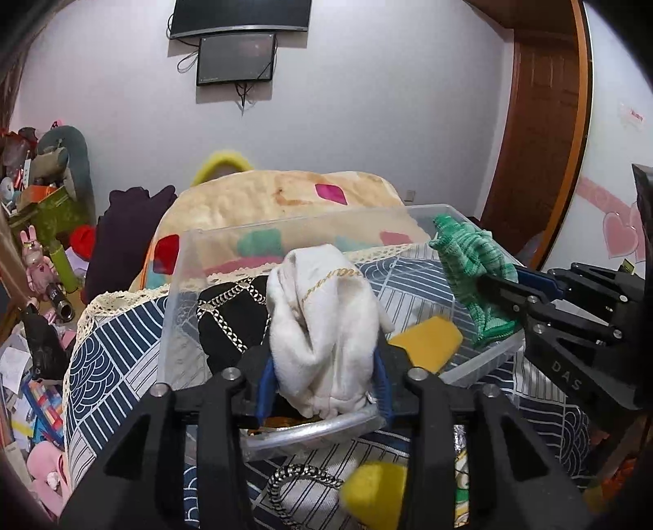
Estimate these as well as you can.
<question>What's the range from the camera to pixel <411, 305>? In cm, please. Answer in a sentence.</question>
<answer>The depth is 22.1 centimetres.</answer>
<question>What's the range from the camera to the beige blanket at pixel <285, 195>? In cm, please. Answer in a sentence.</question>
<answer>The depth is 61.7 centimetres.</answer>
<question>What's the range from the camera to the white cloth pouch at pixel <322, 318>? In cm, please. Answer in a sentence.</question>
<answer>The depth is 9.4 centimetres.</answer>
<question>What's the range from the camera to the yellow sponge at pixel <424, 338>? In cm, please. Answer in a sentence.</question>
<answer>The depth is 15.5 centimetres.</answer>
